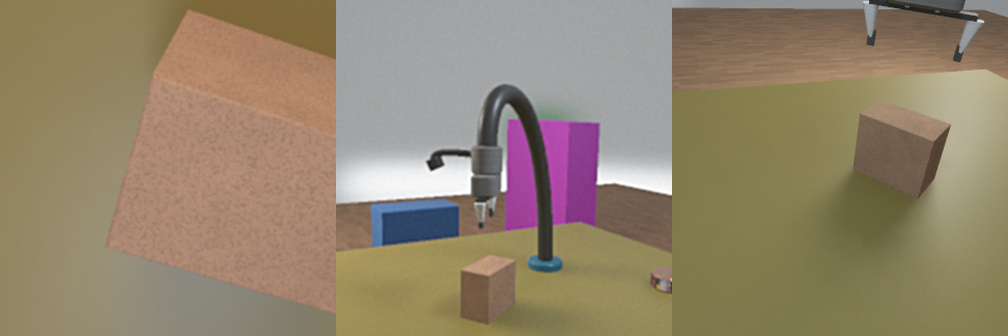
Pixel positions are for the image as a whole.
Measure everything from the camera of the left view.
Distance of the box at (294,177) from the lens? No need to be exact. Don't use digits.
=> twenty centimetres
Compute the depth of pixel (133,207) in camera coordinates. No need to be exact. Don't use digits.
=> twenty-one centimetres
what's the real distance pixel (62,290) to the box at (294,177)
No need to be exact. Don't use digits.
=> nineteen centimetres
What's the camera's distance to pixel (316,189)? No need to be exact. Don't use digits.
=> twenty centimetres
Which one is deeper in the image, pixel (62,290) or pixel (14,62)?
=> pixel (62,290)
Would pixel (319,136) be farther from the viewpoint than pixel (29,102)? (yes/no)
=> no
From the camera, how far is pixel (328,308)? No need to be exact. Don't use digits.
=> twenty-two centimetres
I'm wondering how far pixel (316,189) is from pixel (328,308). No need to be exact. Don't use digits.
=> five centimetres
